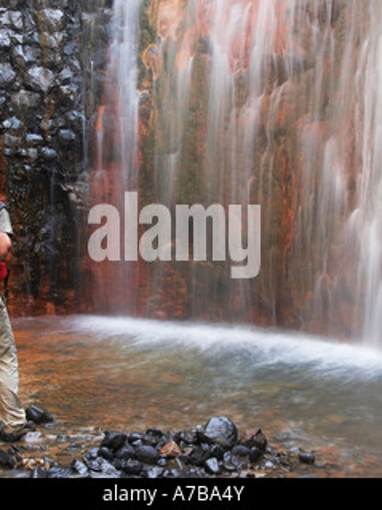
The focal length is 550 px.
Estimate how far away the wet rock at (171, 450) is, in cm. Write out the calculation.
Endpoints: (159, 451), (181, 451)
Real size ≈ 13.7 cm
Size in pixels = 181 - 159 = 22 px
Distance = focal length · real size / size in pixels = 550 · 13.7 / 22 = 342.5 cm
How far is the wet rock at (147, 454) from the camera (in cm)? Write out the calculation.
Endpoints: (134, 454), (159, 454)
Real size ≈ 15.3 cm
Size in pixels = 159 - 134 = 25 px
Distance = focal length · real size / size in pixels = 550 · 15.3 / 25 = 336.6 cm
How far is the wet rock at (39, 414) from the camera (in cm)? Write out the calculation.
Endpoints: (25, 407), (53, 421)
Real size ≈ 22.5 cm
Size in pixels = √((53 - 25)² + (421 - 407)²) = 31 px
Distance = focal length · real size / size in pixels = 550 · 22.5 / 31 = 399.2 cm
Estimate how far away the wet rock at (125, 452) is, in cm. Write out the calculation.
Endpoints: (114, 453), (135, 453)
Real size ≈ 12.7 cm
Size in pixels = 135 - 114 = 21 px
Distance = focal length · real size / size in pixels = 550 · 12.7 / 21 = 332.6 cm
